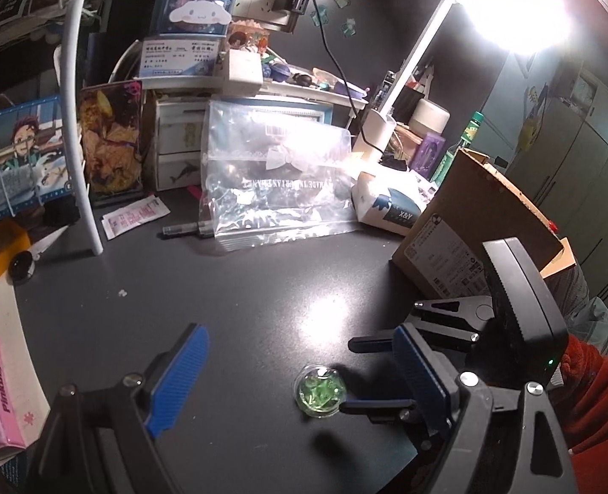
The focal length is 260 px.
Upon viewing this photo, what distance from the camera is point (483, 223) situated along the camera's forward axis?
0.23m

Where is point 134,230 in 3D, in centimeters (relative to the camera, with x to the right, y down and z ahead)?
(-19.8, -2.0, 25.7)

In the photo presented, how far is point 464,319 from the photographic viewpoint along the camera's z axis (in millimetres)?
173

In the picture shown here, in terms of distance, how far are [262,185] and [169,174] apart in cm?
13.3

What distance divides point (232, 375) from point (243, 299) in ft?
0.25

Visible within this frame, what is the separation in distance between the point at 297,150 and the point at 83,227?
0.29 metres

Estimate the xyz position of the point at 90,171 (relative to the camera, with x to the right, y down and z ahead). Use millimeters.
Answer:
(-263, -95, 231)

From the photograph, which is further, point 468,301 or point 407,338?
point 468,301

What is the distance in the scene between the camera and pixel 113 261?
220 mm

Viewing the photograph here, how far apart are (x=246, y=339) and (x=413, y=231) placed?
236mm

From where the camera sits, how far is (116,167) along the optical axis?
253mm

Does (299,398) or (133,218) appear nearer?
(299,398)

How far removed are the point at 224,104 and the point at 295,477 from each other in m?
0.36

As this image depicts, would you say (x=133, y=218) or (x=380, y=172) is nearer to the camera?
(x=133, y=218)

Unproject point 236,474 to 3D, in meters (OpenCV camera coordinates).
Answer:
(-0.049, 0.164, 0.130)

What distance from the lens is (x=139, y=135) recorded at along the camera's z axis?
24.7 centimetres

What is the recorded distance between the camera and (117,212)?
0.27 metres

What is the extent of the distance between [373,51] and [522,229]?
545 mm

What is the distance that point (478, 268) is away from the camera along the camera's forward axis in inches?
9.74

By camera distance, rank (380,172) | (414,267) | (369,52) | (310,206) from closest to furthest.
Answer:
(414,267) < (310,206) < (380,172) < (369,52)

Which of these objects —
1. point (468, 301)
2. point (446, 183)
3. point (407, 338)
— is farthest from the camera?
point (446, 183)

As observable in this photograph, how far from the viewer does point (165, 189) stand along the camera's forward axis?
32.0 centimetres

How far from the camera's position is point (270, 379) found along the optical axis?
7.65 inches
